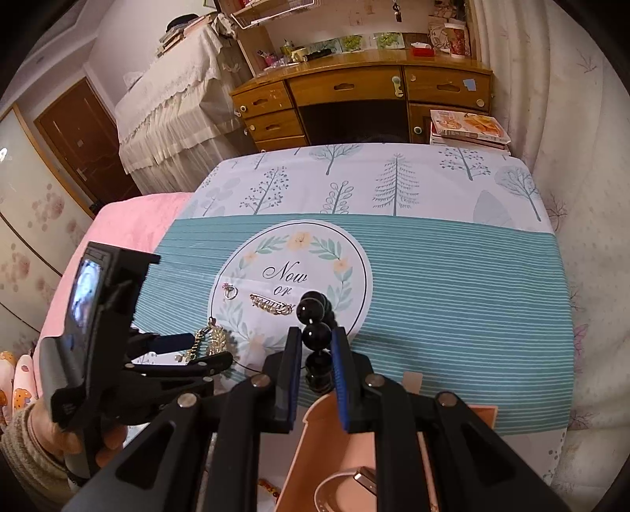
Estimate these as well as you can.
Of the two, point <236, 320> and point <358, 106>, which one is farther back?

point <358, 106>

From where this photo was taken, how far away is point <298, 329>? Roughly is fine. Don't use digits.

twelve centimetres

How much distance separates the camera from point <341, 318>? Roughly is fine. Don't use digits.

twenty-three centimetres

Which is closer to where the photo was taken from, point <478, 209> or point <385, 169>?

point <478, 209>

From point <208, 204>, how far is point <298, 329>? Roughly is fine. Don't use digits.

forty centimetres

